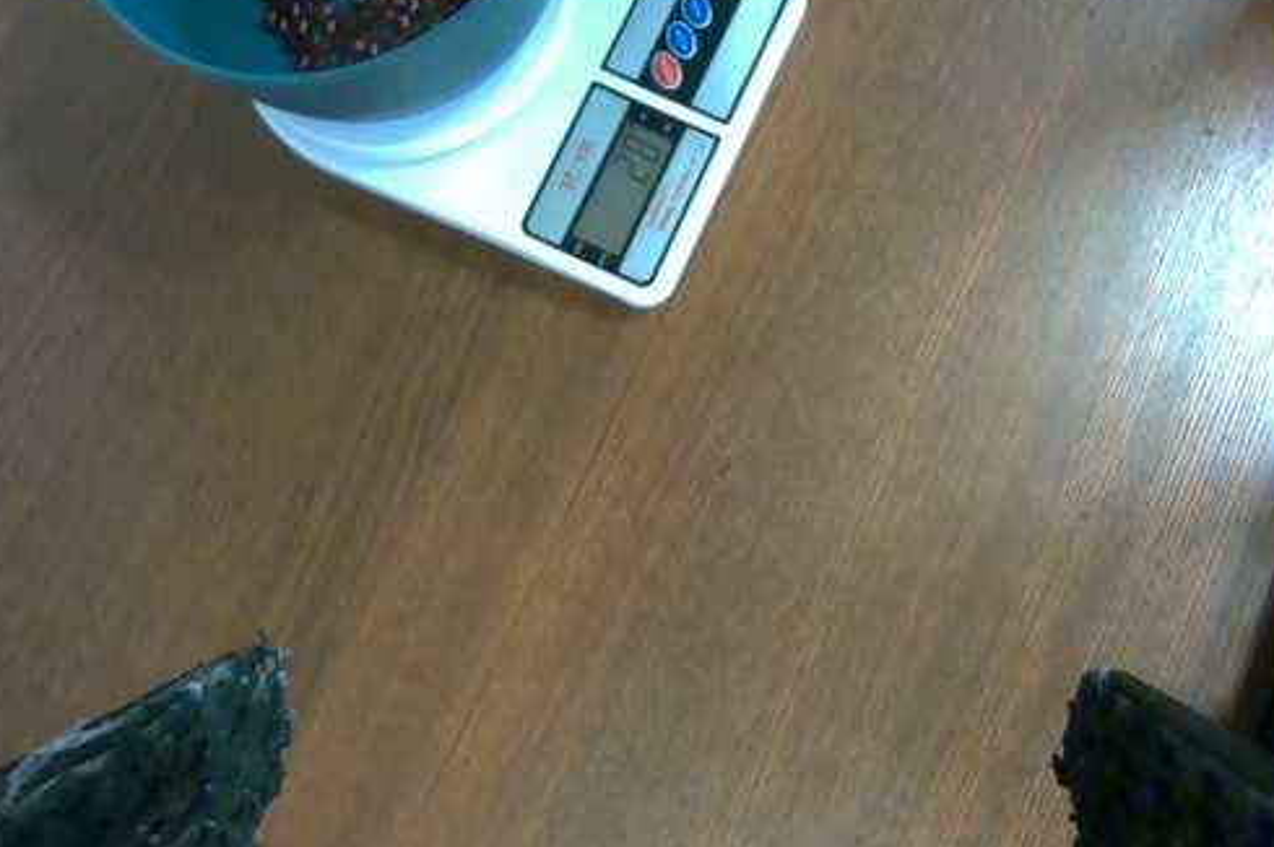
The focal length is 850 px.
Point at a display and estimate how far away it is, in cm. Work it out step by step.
Location: (640, 157)
Edge pixels: (596, 245), (652, 130)
Apparent size = sqrt((652 - 596)**2 + (245 - 130)**2) = 128 px
Actual size ~ 5.1 cm
Distance = focal length * actual size / apparent size = 850 * 5.1 / 128 = 33.9 cm
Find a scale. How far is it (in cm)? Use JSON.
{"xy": [570, 162], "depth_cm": 33.0}
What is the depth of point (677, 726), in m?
0.313
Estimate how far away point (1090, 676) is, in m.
0.306
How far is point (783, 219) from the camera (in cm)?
34.2
